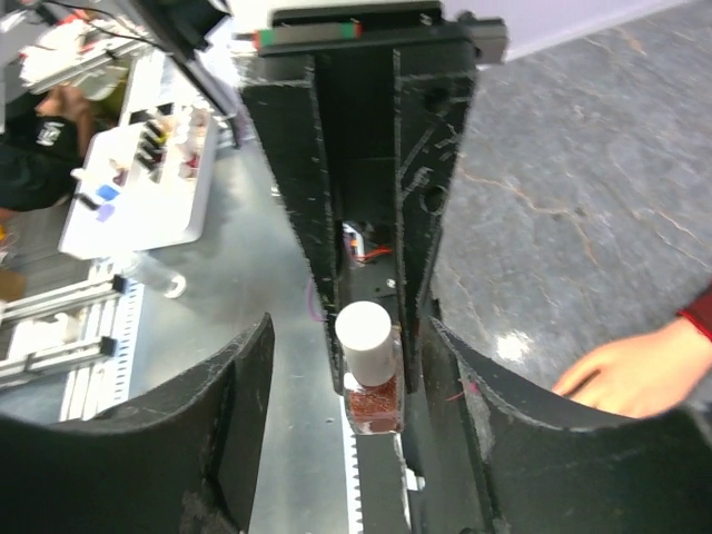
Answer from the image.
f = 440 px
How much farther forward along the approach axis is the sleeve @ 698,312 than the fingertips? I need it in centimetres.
roughly 14.7 centimetres

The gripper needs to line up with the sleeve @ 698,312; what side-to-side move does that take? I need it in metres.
0.324 metres right

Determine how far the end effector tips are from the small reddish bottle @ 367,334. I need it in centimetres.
roughly 2.6 centimetres

